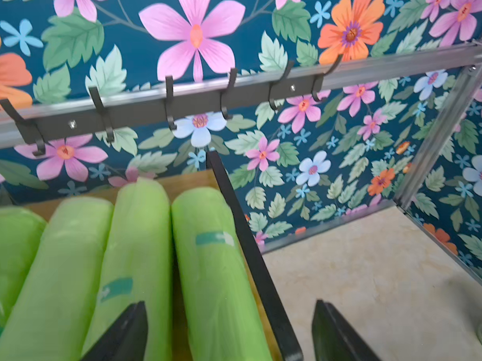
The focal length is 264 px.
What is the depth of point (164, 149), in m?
0.420
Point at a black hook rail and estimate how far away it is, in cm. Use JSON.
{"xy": [155, 108], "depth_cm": 33.1}
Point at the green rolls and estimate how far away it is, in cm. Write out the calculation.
Location: (73, 275)
Endpoints: (20, 291), (90, 320)
Apparent span = sqrt((90 - 20)^2 + (320 - 291)^2) = 76 px
Physical span ≈ 4.5 cm
Depth = focal length * physical span / apparent span = 264 * 4.5 / 76 = 15.6 cm
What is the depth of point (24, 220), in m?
0.195
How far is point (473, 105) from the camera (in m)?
0.596
